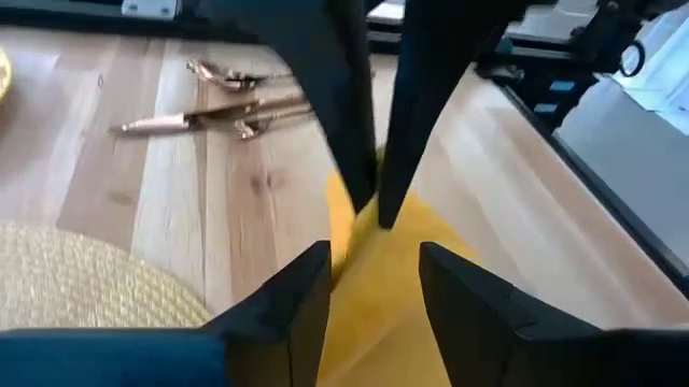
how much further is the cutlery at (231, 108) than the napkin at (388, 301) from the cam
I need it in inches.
The additional distance from the camera to the cutlery at (231, 108), beyond the napkin at (388, 301), is 3.8 inches.
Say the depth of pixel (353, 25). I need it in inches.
The camera sees pixel (353, 25) at a depth of 3.7 inches.
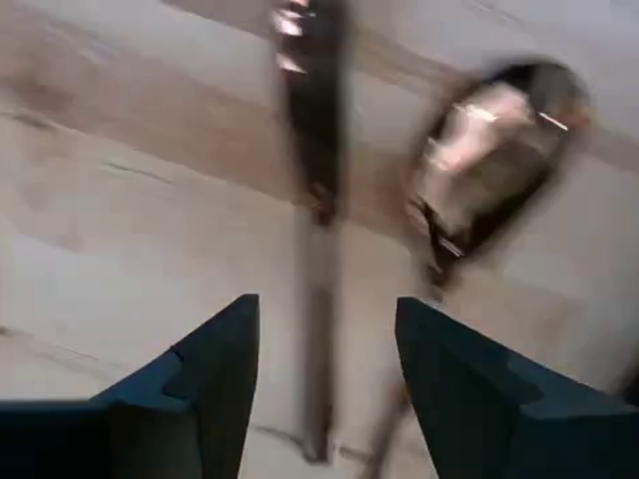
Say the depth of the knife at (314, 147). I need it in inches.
The camera sees the knife at (314, 147) at a depth of 5.1 inches.
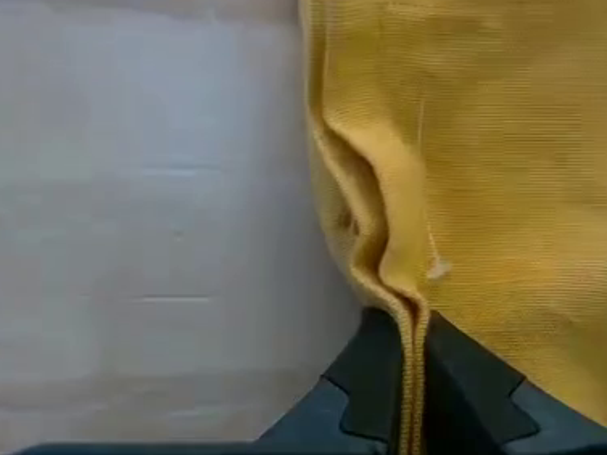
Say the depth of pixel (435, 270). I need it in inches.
The camera sees pixel (435, 270) at a depth of 4.4 inches.
